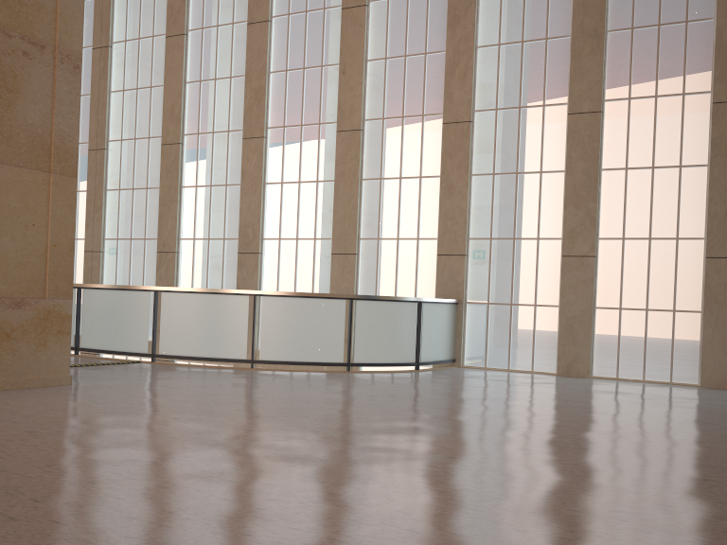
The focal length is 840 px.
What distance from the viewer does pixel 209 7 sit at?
2669cm

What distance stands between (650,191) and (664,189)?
313 millimetres

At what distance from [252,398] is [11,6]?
718 centimetres

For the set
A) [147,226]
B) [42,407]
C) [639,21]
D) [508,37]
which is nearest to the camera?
[42,407]

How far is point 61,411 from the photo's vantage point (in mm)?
10935

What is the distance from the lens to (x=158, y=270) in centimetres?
2700

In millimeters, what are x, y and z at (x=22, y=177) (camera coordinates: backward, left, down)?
(-13153, 5417, -1511)

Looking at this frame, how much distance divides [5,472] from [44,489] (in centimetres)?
78

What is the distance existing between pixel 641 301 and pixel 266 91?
40.9 feet

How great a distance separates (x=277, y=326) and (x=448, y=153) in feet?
23.3

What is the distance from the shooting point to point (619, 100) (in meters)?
20.6

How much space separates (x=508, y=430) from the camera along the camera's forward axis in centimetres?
1114

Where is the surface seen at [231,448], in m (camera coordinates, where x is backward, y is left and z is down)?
(-8.85, 1.41, 1.88)

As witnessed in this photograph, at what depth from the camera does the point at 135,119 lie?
27909mm

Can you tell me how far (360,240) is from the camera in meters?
23.7

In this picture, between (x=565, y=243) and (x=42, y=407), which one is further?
(x=565, y=243)

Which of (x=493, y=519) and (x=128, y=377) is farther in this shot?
(x=128, y=377)

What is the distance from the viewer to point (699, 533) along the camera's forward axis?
20.7 feet

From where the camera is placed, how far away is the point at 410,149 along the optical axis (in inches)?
911

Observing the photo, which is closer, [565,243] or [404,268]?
[565,243]

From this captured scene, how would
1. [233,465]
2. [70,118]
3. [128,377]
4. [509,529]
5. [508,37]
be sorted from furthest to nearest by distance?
[508,37] → [128,377] → [70,118] → [233,465] → [509,529]

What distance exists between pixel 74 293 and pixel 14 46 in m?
8.52

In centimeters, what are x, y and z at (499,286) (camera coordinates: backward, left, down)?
(-2173, -349, 36)
